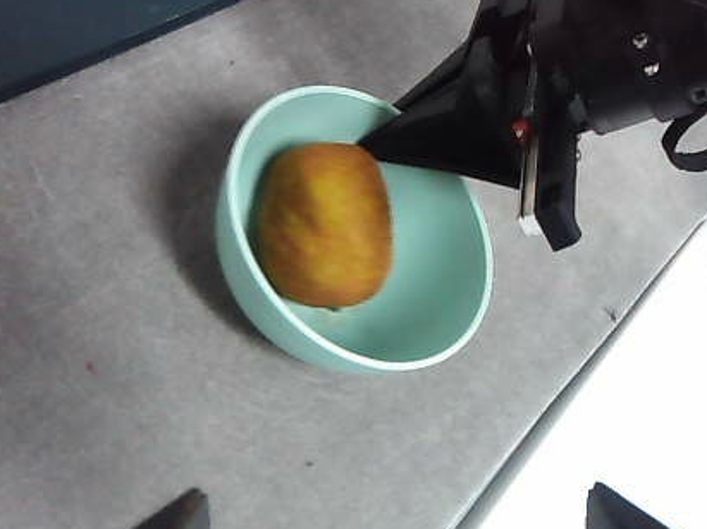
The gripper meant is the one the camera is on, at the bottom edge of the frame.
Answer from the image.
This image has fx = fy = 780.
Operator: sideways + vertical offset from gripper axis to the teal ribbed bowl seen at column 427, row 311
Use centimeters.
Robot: Right 1.1cm, then down 4.2cm
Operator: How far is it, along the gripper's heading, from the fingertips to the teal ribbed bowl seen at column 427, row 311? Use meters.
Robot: Approx. 0.209m
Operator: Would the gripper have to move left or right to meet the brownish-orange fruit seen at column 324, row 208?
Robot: Left
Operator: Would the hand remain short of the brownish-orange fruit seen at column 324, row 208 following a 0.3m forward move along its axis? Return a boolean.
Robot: False
